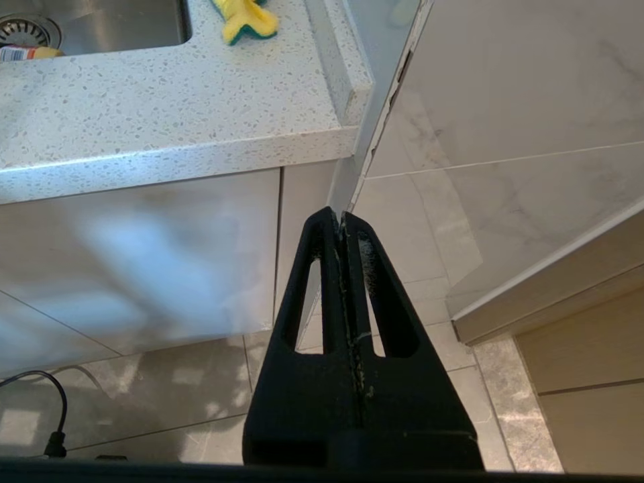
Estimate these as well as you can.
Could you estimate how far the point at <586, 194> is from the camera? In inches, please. Approximately 20.6 in.
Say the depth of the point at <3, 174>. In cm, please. Approximately 28.8 cm.
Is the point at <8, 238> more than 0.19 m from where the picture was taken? Yes.
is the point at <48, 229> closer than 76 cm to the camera Yes.
